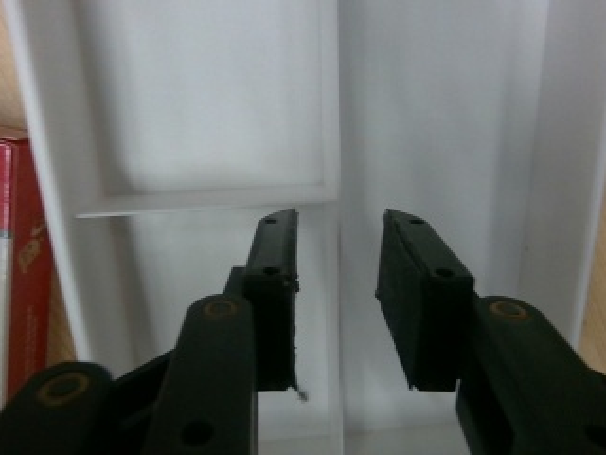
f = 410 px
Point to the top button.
top button not visible
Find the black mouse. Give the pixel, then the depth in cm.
no black mouse visible
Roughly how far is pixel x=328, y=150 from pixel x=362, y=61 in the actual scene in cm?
3.0 cm
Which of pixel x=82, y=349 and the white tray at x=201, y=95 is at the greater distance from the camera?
the white tray at x=201, y=95
